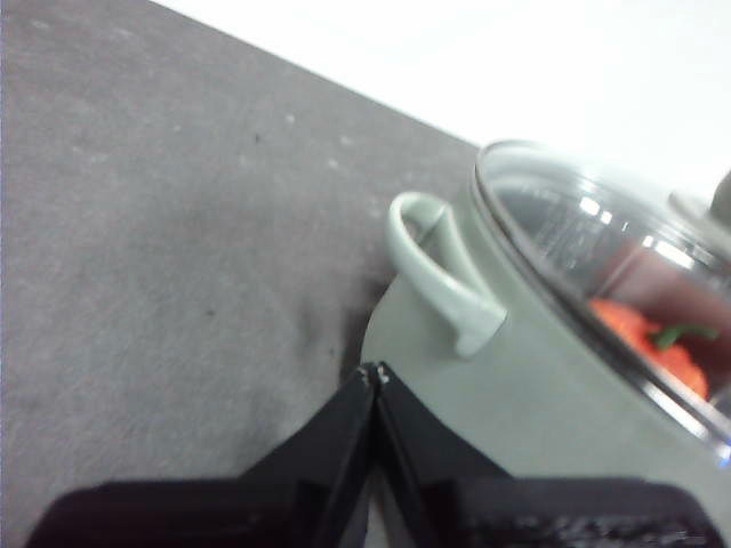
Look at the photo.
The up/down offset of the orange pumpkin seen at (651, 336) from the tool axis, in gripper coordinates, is 6.3 cm down.
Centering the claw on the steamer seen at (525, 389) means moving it 5.1 cm right and 2.5 cm down.
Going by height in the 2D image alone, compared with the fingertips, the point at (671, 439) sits lower.
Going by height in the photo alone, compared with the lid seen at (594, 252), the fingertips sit lower.
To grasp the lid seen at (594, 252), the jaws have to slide right.
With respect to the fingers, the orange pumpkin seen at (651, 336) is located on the right.
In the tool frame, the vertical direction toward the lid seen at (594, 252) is down.
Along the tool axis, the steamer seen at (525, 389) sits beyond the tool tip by 3.5 cm.
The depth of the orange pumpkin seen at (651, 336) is 29.2 cm.
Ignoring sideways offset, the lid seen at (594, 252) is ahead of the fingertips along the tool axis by 20.1 cm.
